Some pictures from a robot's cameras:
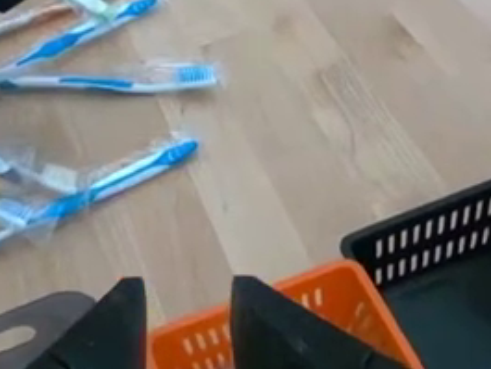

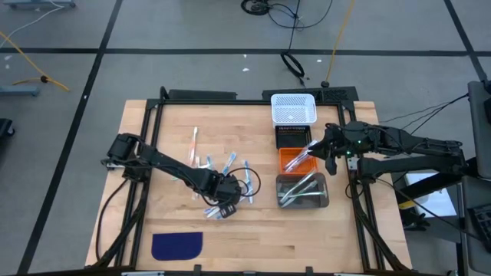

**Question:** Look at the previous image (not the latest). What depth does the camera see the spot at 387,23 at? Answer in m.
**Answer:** about 0.473 meters

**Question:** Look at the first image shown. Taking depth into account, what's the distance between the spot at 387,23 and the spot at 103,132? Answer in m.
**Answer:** about 0.227 meters

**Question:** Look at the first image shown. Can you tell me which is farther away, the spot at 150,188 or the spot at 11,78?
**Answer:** the spot at 11,78

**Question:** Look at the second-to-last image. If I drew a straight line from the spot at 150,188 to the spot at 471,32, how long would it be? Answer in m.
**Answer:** about 0.252 meters

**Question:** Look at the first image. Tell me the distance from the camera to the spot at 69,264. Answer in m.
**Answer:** about 0.374 meters

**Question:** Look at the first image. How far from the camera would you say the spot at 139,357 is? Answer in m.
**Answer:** about 0.079 meters

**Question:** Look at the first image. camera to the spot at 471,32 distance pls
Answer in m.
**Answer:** about 0.460 meters

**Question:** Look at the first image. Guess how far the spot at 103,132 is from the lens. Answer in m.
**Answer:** about 0.437 meters

